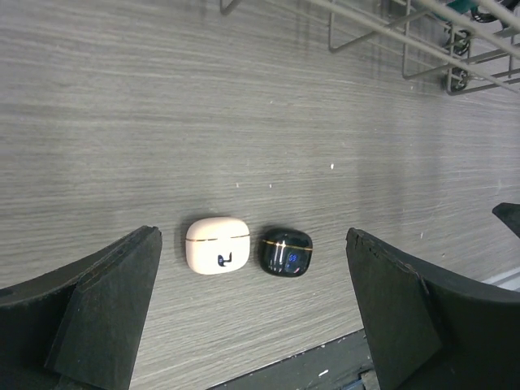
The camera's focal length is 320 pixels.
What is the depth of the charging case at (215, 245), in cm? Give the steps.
Actual span ≈ 5.1 cm
Opposite edges: (186, 245), (249, 245)
Apparent span = 249 − 186 = 63 px
Depth = focal length × actual span ÷ apparent span = 320 × 5.1 ÷ 63 = 25.9 cm
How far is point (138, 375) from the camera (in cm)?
24.1
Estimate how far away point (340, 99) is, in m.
0.342
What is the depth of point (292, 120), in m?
0.310
